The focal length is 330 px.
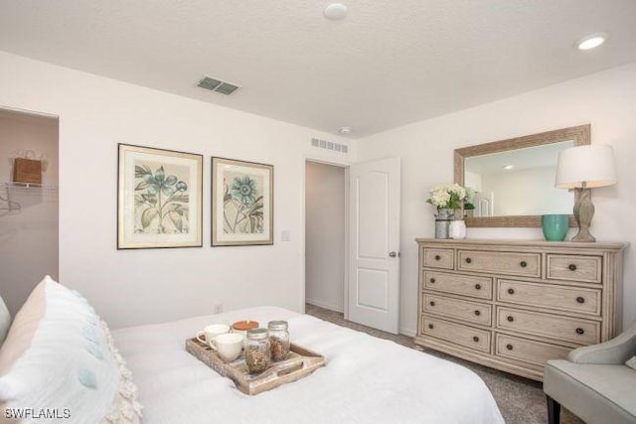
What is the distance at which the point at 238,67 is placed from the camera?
2.55 metres

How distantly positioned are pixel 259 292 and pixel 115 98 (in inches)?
91.7

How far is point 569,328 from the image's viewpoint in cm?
231

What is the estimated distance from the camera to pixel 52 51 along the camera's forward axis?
234 centimetres

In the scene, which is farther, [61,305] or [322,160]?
[322,160]

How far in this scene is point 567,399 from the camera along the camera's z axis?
1.80 m

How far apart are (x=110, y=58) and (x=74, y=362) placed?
7.95 feet

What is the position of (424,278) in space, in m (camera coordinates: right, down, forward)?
(1.05, 0.65, 3.22)

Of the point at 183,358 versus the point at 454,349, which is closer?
the point at 183,358

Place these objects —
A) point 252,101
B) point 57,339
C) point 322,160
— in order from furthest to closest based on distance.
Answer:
point 322,160, point 252,101, point 57,339

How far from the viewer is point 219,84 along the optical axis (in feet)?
9.45

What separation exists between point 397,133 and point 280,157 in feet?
4.92

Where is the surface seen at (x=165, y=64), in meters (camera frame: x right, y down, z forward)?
(-1.17, -1.14, 2.51)

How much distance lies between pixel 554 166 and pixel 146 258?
12.1 ft

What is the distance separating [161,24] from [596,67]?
10.3ft

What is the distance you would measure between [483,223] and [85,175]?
3.61 metres

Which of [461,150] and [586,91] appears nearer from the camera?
[586,91]

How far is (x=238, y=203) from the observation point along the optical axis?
3.54m

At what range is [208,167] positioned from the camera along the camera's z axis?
3332 mm

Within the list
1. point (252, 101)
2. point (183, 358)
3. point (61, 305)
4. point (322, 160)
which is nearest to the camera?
point (61, 305)

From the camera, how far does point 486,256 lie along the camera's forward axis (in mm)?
2766

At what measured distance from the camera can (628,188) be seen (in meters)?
2.46

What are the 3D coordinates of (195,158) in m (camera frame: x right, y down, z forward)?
(-1.21, -0.53, 3.23)
